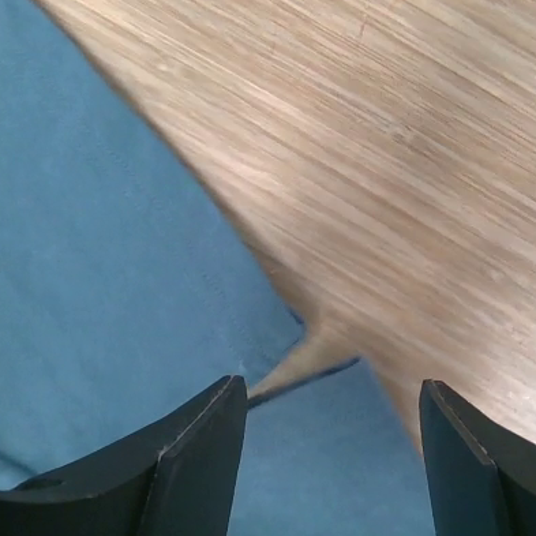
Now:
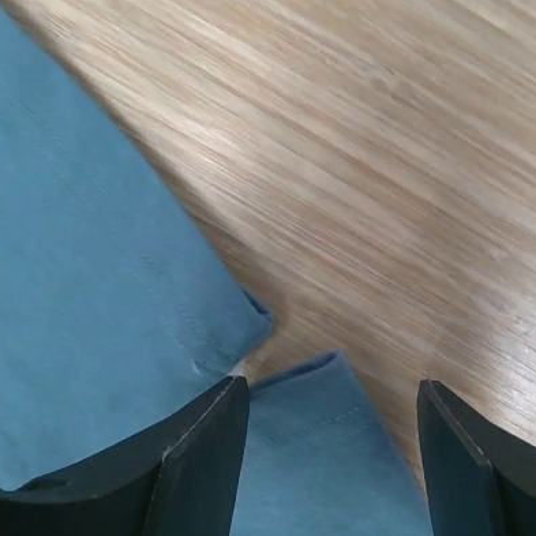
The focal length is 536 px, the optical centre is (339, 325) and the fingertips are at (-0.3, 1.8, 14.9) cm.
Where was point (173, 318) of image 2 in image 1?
[226, 326]
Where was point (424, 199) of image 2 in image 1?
[435, 230]
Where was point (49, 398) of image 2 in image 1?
[113, 394]
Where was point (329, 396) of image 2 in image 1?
[352, 394]
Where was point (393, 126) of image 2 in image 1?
[409, 170]
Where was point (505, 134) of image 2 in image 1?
[500, 178]
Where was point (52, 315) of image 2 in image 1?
[121, 323]
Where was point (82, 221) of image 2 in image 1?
[152, 245]
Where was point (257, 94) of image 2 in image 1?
[299, 145]
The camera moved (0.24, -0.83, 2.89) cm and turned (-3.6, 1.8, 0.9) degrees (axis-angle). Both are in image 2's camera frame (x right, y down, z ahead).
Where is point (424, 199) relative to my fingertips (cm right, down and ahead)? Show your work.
In image 1: (435, 230)
Lens distortion: small
With the camera's turn undone = (435, 230) rotated by (3.6, -1.8, -0.9) degrees = (417, 194)
Shift in x = 417 − 424 = -7 px, too small to triangulate
Estimated depth ≈ 13.7 cm
Right of the camera = (x − centre x) × depth ÷ focal length = (424 − 339) × 13.7 ÷ 536 = 2.2 cm
Down from the camera = (y − centre y) × depth ÷ focal length = (199 − 325) × 13.7 ÷ 536 = -3.2 cm
From the fingertips = (right, down, depth) − fingertips = (2.2, -3.2, 13.7) − (-0.3, 1.8, 14.9) = (2.5, -5.0, -1.2) cm
Between the fingers? no
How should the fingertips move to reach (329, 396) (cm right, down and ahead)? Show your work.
In image 1: (352, 394)
Lens distortion: small
With the camera's turn undone = (352, 394) rotated by (3.6, -1.8, -0.9) degrees = (336, 360)
Shift in y = 360 − 396 = -36 px
Pixels from centre = 360 − 325 = 35 px
Depth = (focal length × move down − pixels from centre × move ahead) ÷ shift = (536 × (-0.83) − 35 × 2.89) ÷ (-36) = (-444.88 − 101.15) ÷ (-36) = -546.03 ÷ (-36) = 15.2 cm
Right of the camera = (x − centre x) × depth ÷ focal length = (329 − 339) × 15.2 ÷ 536 = -0.3 cm
Down from the camera = (y − centre y) × depth ÷ focal length = (396 − 325) × 15.2 ÷ 536 = 2.0 cm
From the fingertips = (right, down, depth) − fingertips = (-0.3, 2.0, 15.2) − (-0.3, 1.8, 14.9) = (0.0, 0.2, 0.3) cm
Between the fingers? yes
